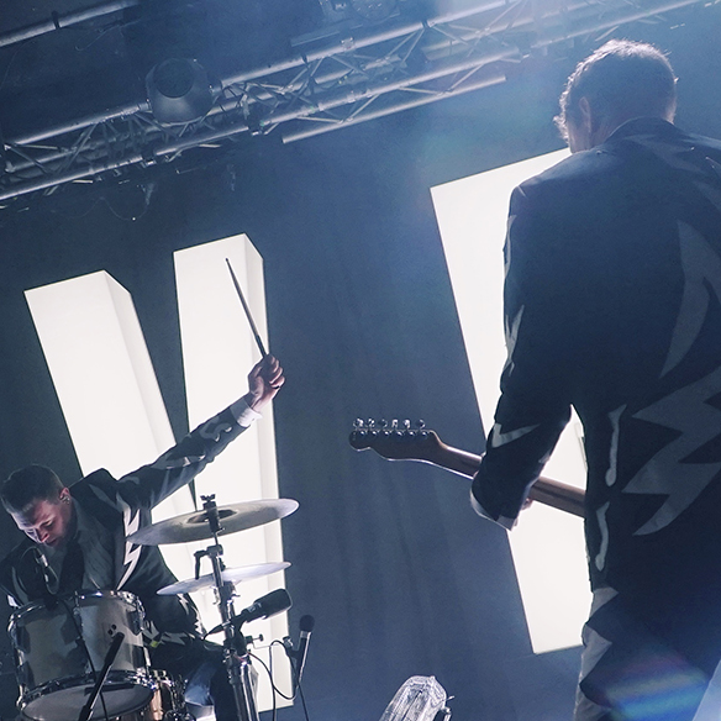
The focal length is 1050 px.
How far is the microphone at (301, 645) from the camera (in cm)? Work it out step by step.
Edges: (309, 615), (294, 682)
Actual span across the view ≈ 26.3 cm
Span in pixels = √((309 - 294)² + (682 - 615)²) = 69 px
Depth = focal length · actual span / span in pixels = 1050 · 26.3 / 69 = 400.2 cm
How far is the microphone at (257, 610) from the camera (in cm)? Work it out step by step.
Edges: (231, 620), (290, 596)
Actual span across the view ≈ 23.3 cm
Span in pixels = √((290 - 231)² + (620 - 596)²) = 64 px
Depth = focal length · actual span / span in pixels = 1050 · 23.3 / 64 = 382.3 cm
